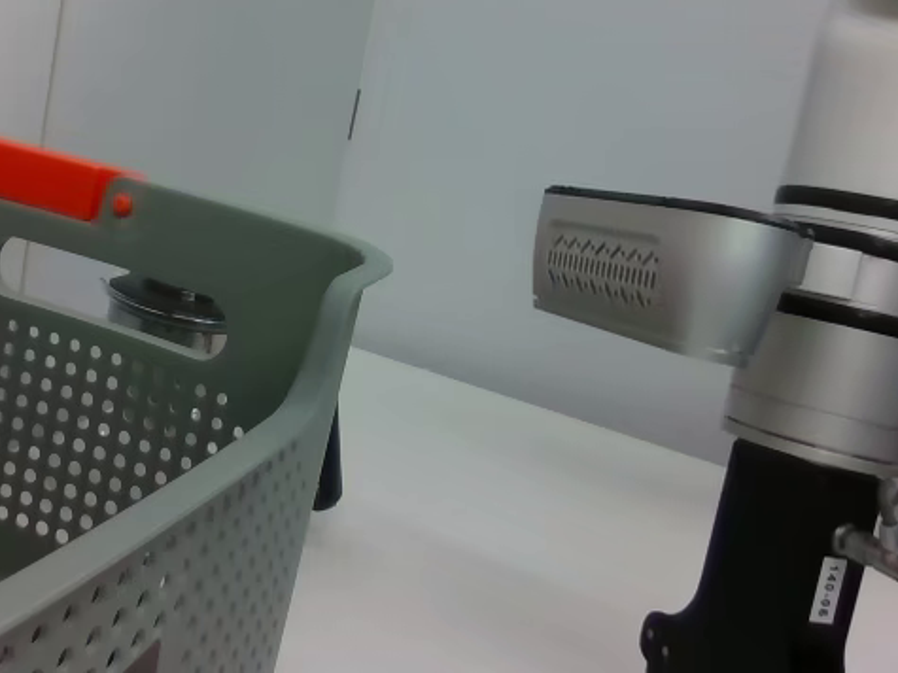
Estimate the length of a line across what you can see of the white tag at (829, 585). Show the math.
Actual span ≈ 2.3 cm
Edges: (821, 622), (836, 558)
Span in pixels = √((836 − 821)² + (622 − 558)²) = 66 px
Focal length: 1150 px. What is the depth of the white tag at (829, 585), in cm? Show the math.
Depth = focal length × actual span / span in pixels = 1150 × 2.3 / 66 = 40.1 cm
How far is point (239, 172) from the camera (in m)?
0.790
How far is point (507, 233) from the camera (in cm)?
90.9
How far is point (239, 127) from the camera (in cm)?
77.6
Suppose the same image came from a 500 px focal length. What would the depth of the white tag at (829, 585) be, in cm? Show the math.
Depth = focal length × actual span / span in pixels = 500 × 2.3 / 66 = 17.4 cm
